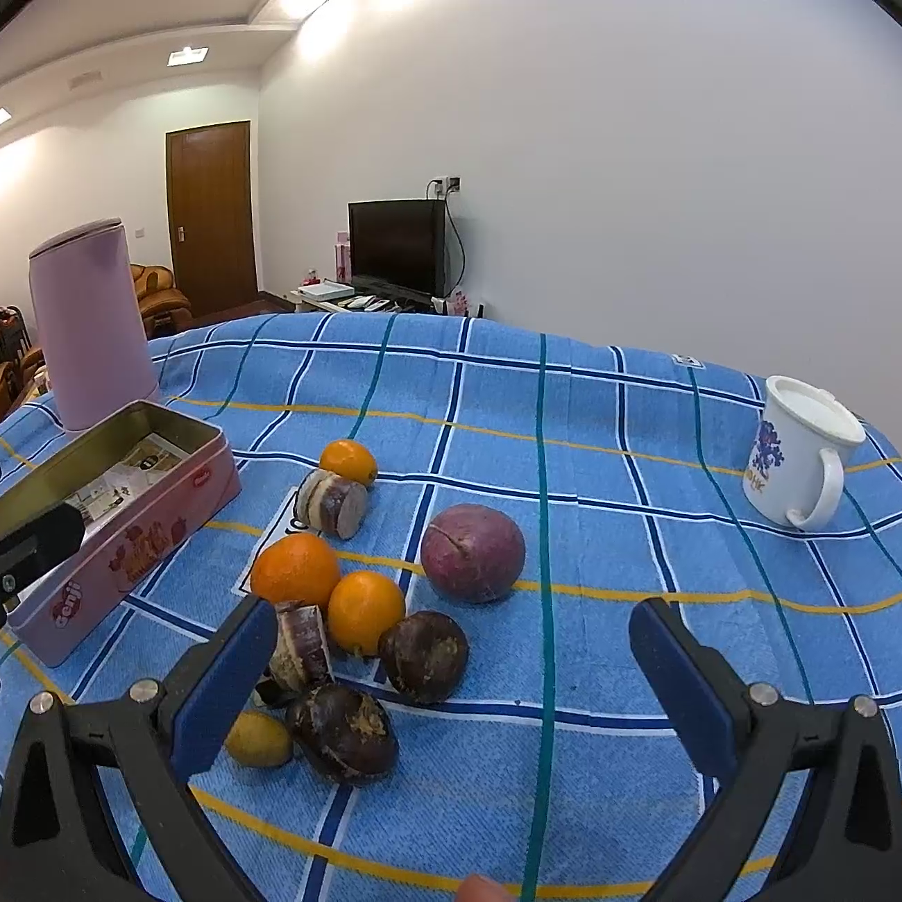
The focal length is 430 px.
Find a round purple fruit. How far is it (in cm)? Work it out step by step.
Position in the image: (473, 554)
Edge pixels: (420, 544), (525, 563)
Span in the image = √((525 − 420)² + (563 − 544)²) = 107 px
True span ≈ 5.1 cm
Depth = focal length × true span ÷ span in the image = 430 × 5.1 ÷ 107 = 20.5 cm
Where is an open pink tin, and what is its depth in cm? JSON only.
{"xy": [121, 514], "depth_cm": 18.9}
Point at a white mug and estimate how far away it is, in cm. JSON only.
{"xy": [801, 452], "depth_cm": 23.2}
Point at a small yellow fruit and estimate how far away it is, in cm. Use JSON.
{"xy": [258, 739], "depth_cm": 13.0}
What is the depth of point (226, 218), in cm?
320.0
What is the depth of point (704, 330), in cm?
106.1
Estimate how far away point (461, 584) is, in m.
0.195
